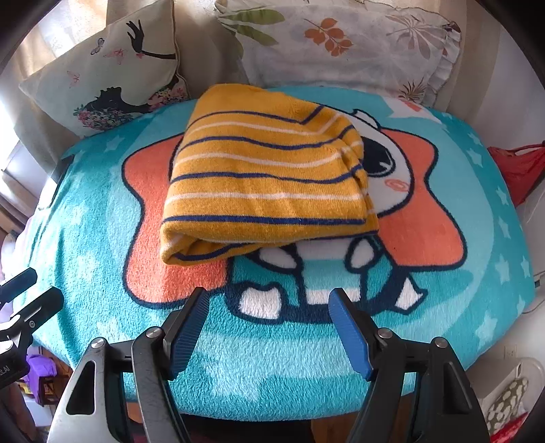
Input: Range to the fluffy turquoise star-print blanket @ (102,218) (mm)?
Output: Around 240 millimetres.
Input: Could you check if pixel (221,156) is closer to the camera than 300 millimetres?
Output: Yes.
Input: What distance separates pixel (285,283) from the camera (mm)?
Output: Around 194 millimetres.
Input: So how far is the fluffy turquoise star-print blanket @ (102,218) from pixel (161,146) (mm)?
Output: Around 150 millimetres.
